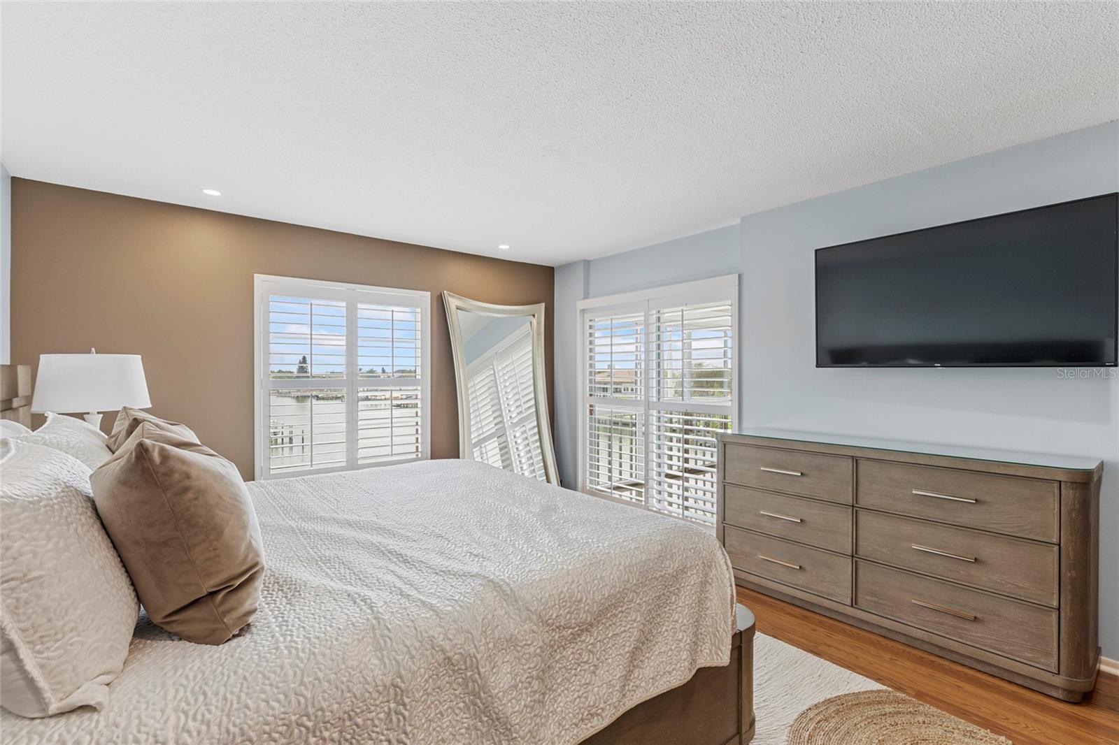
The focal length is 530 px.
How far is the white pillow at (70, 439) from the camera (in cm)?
154.1
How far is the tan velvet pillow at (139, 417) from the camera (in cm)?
167.6
